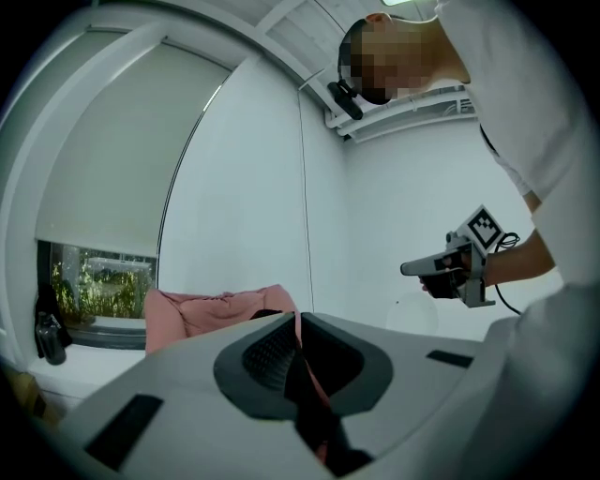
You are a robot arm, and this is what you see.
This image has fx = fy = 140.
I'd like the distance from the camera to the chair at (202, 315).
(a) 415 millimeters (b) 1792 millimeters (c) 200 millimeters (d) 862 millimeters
(a)
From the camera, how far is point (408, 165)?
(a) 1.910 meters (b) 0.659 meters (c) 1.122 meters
(c)
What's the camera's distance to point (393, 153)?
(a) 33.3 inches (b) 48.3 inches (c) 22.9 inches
(b)
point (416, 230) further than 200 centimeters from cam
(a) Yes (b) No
(b)
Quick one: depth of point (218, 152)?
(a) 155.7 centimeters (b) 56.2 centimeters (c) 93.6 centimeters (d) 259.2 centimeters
(b)
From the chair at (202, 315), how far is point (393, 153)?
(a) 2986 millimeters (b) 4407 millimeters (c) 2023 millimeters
(c)
